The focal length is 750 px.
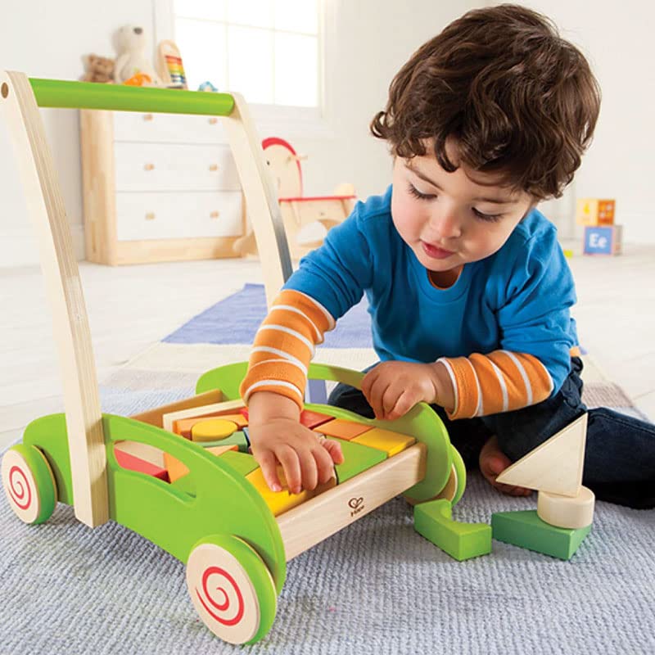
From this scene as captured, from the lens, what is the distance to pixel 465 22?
25.2 inches

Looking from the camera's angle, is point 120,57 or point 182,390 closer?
point 182,390

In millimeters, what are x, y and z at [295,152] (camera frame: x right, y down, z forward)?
(-127, -705, 3041)

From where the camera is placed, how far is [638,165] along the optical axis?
3.21 m

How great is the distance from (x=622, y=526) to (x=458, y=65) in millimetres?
421

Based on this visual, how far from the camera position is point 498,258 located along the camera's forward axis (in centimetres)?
71

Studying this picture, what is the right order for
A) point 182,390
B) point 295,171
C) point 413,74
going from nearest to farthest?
point 413,74, point 182,390, point 295,171

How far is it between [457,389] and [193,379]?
0.59 meters

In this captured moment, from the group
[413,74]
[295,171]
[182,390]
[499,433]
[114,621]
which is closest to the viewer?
[114,621]

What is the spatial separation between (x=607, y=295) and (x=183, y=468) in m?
1.61

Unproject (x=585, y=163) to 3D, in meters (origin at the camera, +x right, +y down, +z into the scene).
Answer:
(1.17, -0.74, 3.42)

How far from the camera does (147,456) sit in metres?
0.65

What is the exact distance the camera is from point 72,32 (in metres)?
2.48

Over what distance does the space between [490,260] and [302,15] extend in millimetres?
2728

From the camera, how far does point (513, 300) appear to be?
0.71 m

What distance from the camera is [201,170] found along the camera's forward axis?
2.69 m

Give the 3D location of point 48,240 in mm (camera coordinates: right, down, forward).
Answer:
(-212, -66, 573)

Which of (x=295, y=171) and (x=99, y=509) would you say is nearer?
(x=99, y=509)

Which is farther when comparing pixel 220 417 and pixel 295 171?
pixel 295 171

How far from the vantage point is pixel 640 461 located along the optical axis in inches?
28.0

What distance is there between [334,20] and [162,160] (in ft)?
3.57

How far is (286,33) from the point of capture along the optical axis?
3.11 m

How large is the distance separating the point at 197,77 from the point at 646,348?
84.0 inches
